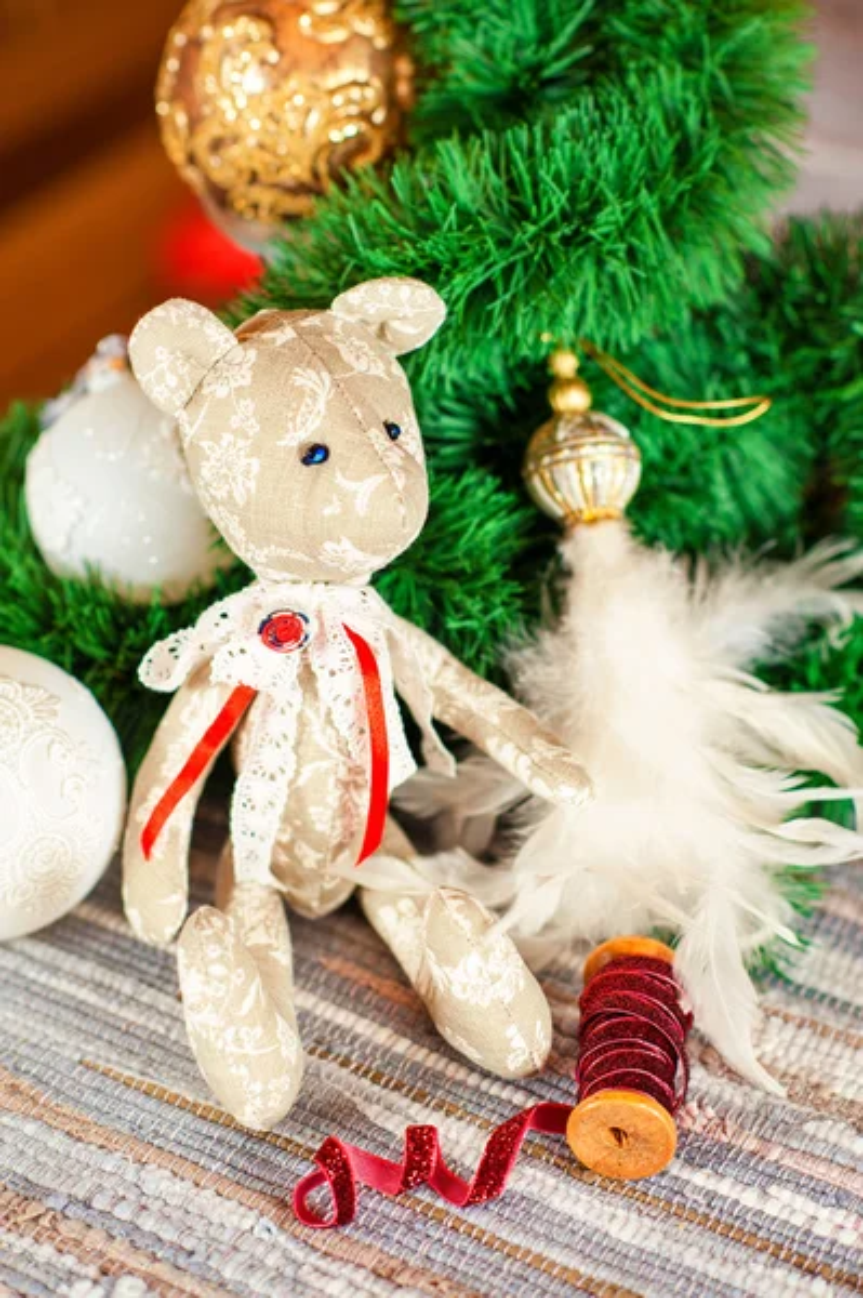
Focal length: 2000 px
**From this photo, how wide is the gold finial ornament at 580,455?**
34mm

**Whats the length of the wooden spool at 623,1113**
62mm

**What is the longest dimension of the gold finial ornament at 580,455?**
54mm

